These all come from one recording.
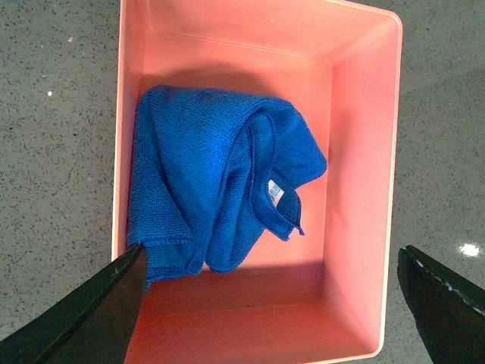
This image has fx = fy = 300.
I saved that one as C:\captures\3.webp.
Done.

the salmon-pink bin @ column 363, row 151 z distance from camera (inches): 11.8
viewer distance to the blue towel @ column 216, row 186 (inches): 10.3
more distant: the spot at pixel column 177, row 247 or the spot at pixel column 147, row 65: spot at pixel column 147, row 65
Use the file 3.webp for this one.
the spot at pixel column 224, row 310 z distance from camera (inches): 12.9
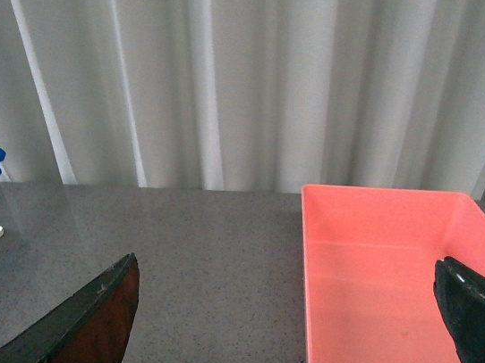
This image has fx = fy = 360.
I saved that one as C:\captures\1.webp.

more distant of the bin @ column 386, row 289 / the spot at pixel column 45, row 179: spot at pixel column 45, row 179
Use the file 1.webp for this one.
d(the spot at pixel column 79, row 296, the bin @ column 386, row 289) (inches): 18.6
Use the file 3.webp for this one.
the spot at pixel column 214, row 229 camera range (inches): 11.3
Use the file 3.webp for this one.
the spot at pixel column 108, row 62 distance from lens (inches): 11.8
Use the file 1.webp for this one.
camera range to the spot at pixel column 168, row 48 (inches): 24.8
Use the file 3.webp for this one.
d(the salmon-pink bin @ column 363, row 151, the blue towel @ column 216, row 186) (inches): 6.0
